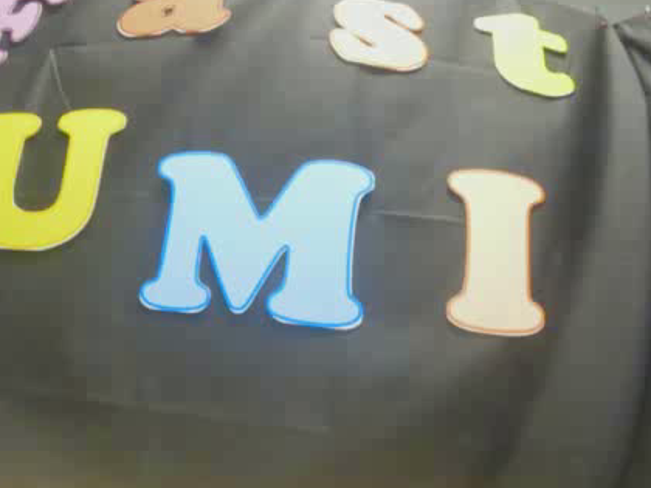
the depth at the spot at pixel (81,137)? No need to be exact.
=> 82 centimetres.
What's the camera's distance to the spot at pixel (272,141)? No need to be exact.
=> 85 centimetres.
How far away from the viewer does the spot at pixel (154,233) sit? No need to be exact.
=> 80 centimetres.
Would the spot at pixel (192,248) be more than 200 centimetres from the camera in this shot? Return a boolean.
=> False
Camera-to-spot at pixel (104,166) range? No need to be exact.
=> 82 centimetres.
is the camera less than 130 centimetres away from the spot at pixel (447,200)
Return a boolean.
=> True
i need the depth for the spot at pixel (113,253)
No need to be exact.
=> 78 centimetres.
